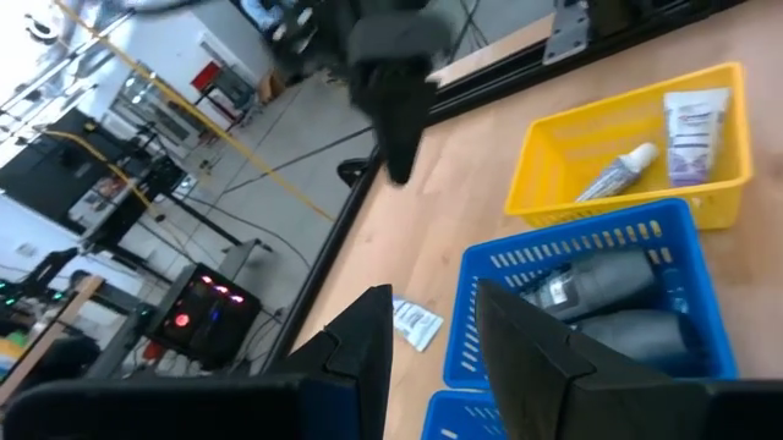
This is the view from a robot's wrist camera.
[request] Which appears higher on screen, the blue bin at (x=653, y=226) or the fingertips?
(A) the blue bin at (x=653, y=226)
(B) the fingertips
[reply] (A)
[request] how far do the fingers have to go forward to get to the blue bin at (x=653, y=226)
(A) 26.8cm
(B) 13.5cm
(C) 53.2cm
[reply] (B)
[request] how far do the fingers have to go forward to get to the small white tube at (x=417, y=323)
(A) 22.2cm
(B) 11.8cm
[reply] (A)
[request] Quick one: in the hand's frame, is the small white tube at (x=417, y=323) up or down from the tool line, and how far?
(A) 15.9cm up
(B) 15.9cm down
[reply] (B)
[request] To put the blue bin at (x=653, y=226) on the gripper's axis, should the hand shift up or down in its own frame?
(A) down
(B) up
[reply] (A)
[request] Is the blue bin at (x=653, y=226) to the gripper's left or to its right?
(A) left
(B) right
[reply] (B)
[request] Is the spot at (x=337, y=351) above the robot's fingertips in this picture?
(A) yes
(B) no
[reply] (B)
